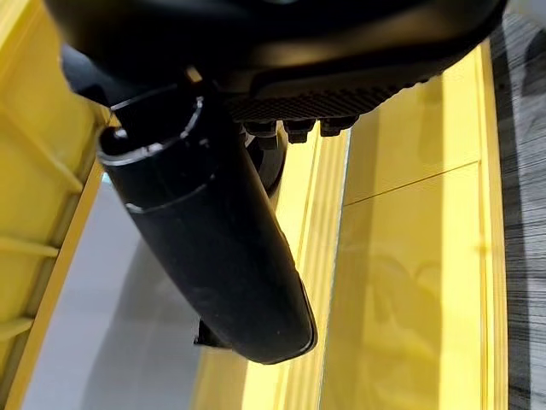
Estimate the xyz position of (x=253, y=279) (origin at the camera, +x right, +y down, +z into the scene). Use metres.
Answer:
(-0.004, 0.017, 0.067)

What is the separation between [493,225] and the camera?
1.409 ft

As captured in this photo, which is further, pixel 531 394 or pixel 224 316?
pixel 531 394

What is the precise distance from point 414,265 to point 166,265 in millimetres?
597

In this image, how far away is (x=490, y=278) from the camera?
15.60 inches

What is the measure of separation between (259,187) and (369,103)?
3.3 centimetres

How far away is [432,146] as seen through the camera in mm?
595

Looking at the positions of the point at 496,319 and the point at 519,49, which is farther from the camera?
the point at 519,49

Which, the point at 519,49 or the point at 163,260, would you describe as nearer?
the point at 163,260

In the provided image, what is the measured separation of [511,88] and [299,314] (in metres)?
0.924

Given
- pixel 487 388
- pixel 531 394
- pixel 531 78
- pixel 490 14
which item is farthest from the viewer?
pixel 531 78

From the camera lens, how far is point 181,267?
6.1 cm

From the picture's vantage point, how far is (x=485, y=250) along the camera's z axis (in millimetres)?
420

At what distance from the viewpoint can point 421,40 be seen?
0.135 ft

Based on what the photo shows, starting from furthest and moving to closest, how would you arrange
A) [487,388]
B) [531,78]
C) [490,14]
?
1. [531,78]
2. [487,388]
3. [490,14]

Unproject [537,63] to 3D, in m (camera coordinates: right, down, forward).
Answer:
(0.660, -0.368, 0.618)

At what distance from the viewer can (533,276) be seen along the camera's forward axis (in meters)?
0.533

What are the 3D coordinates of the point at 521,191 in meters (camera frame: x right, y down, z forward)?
(0.583, -0.048, 0.592)

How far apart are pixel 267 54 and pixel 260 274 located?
0.160 feet

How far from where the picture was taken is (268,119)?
7.1 centimetres

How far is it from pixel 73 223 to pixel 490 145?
0.839 meters

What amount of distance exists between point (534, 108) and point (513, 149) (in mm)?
105

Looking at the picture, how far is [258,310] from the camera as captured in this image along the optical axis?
73 millimetres
